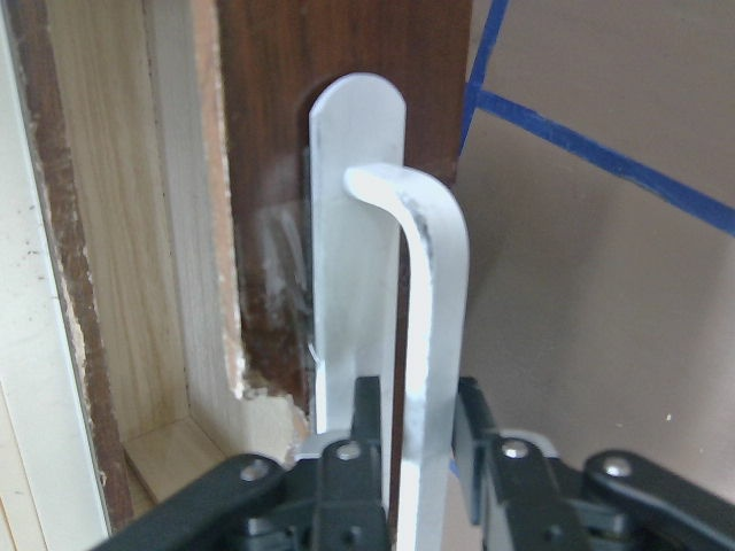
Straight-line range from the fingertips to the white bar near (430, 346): 41mm.
